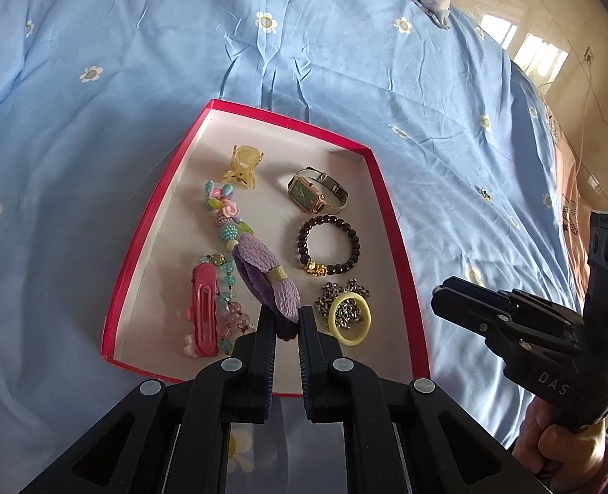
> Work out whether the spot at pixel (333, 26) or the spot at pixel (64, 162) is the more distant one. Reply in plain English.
The spot at pixel (333, 26) is more distant.
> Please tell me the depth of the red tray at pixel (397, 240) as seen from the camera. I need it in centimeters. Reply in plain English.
I'd estimate 24.3 centimeters.
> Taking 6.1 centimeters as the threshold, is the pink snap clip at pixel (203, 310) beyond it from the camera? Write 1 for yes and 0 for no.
1
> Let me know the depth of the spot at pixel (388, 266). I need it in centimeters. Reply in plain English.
I'd estimate 24.1 centimeters.
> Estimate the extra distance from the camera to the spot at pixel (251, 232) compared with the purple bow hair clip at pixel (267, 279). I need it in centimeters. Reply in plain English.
Around 8.1 centimeters, I think.
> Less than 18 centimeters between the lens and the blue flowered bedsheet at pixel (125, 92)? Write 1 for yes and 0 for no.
0
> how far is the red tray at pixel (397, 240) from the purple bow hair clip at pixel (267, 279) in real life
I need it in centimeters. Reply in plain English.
Around 16.0 centimeters.
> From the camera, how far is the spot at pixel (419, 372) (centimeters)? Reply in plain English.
The depth is 17.4 centimeters.
